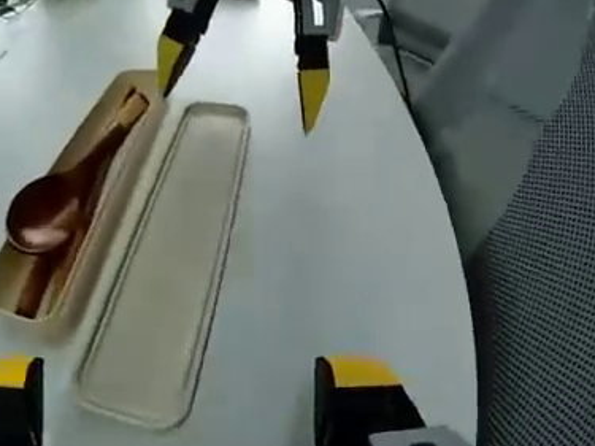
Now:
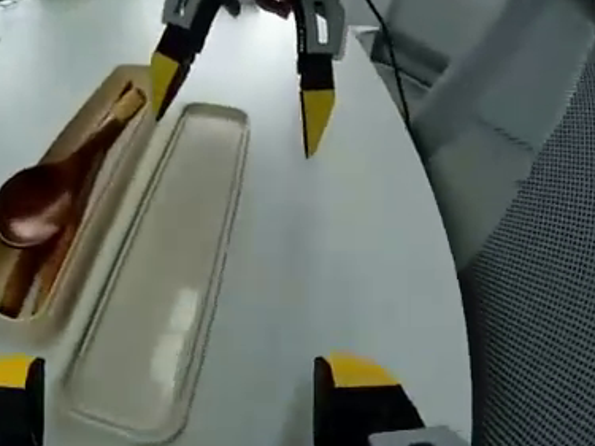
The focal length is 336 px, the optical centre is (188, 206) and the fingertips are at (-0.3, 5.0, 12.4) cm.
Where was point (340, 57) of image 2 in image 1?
[335, 38]
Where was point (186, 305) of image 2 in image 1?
[191, 302]
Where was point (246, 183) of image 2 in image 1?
[247, 181]
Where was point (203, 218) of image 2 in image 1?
[206, 216]
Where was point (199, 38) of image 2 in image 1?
[202, 21]
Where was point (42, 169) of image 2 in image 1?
[51, 178]
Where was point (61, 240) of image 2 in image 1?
[71, 246]
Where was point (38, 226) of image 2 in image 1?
[49, 232]
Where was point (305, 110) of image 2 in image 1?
[302, 89]
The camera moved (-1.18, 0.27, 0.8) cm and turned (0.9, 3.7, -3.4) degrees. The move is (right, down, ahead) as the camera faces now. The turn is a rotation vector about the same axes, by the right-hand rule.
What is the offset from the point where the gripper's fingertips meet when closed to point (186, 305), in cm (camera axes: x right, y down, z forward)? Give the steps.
Match in image 1: (191, 302)
Lens distortion: small
Without the rotation = (191, 302) rotated by (-0.9, -3.7, 3.4) degrees = (163, 307)
Parallax in x = 163 - 186 = -23 px
Pixels from centre = 163 - 188 = -25 px
Depth = (focal length · move right - pixels from centre · move ahead) / parallax = (336 · (-1.18) - (-25) · 0.8) / (-23) = (-396.48 - (-20)) / (-23) = -376.48 / (-23) = 16.4 cm
Right of the camera ≈ -0.1 cm
Down from the camera ≈ 5.0 cm
From the fingertips = (right, down, depth) - fingertips = (-0.1, 5.0, 16.4) - (-0.3, 5.0, 12.4) = (0.2, 0.0, 4.0) cm
Would the fingertips close on that exact spot? no
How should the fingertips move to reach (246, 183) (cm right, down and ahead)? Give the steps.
Match in image 1: (247, 181)
Lens distortion: small
Without the rotation = (247, 181) rotated by (-0.9, -3.7, 3.4) degrees = (226, 189)
Parallax in x = 226 - 246 = -20 px
Pixels from centre = 226 - 188 = 38 px
Depth = (focal length · move right - pixels from centre · move ahead) / parallax = (336 · (-1.18) - 38 · 0.8) / (-20) = (-396.48 - 30.4) / (-20) = -426.88 / (-20) = 21.3 cm
Right of the camera = (x - centre x) · depth / focal length = (246 - 188) · 21.3 / 336 = 3.7 cm
Down from the camera = (y - centre y) · depth / focal length = (183 - 206) · 21.3 / 336 = -1.5 cm
From the fingertips = (right, down, depth) - fingertips = (3.7, -1.5, 21.3) - (-0.3, 5.0, 12.4) = (4.0, -6.5, 8.9) cm
Would the fingertips close on that exact spot? no
